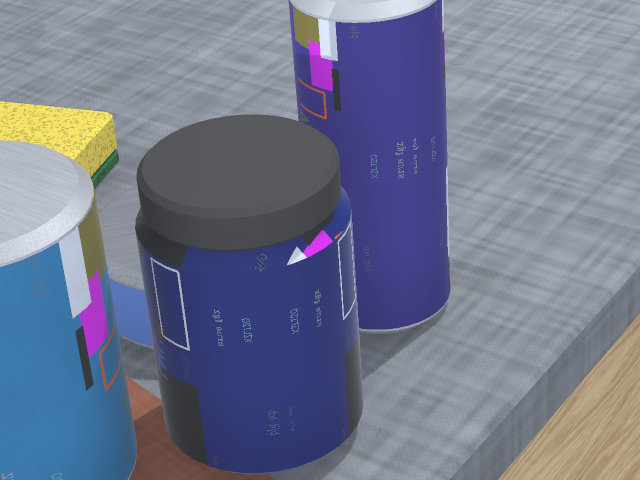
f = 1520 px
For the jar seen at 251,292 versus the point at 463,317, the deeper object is the point at 463,317.
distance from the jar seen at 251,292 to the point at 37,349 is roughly 0.066 m
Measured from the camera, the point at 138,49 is 0.798 m away.
